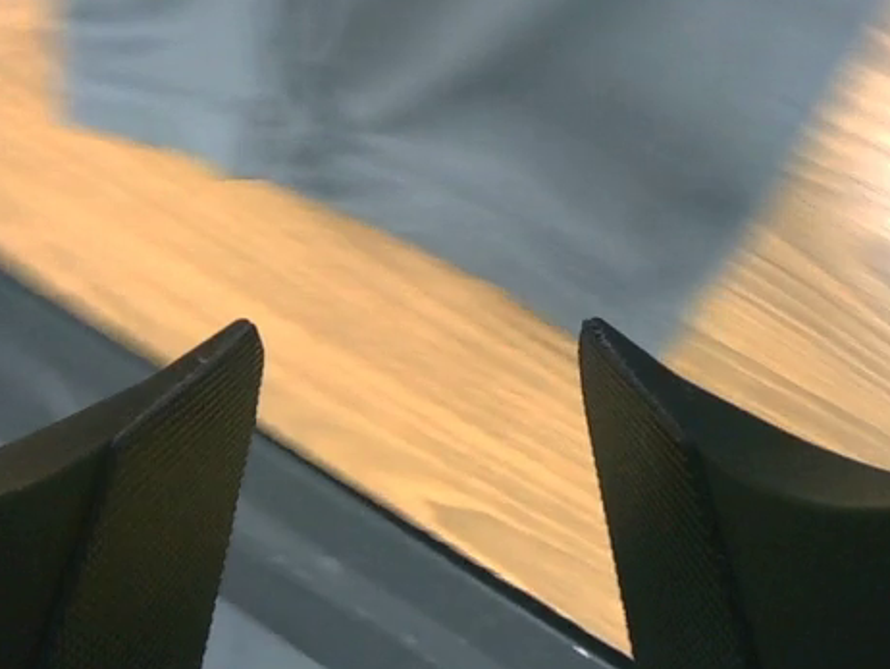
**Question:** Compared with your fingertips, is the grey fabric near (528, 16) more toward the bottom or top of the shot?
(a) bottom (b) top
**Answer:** b

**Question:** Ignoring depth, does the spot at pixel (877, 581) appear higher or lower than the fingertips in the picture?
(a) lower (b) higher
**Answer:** a

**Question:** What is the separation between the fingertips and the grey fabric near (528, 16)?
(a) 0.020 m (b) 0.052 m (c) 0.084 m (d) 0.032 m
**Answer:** c

